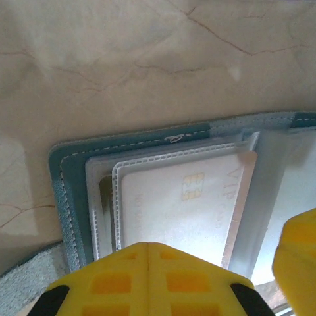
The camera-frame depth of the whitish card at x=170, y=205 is 9.7 centimetres.
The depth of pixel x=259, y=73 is 10.0 centimetres.
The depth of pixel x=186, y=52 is 8.4 centimetres.
